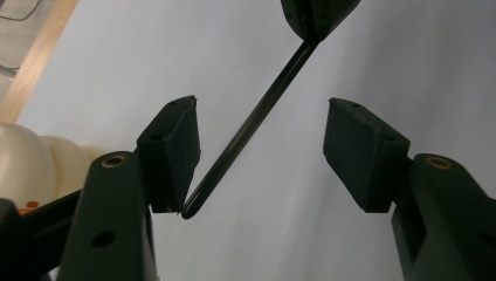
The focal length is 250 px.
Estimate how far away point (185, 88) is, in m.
0.246
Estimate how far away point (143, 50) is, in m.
0.281
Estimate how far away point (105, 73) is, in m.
0.291
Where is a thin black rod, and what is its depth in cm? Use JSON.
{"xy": [262, 109], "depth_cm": 10.5}
